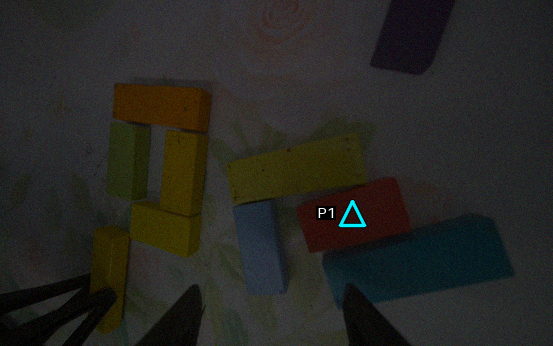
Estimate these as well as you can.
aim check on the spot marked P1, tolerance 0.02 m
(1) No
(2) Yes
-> 1
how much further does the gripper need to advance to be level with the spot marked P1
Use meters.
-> 0.03 m
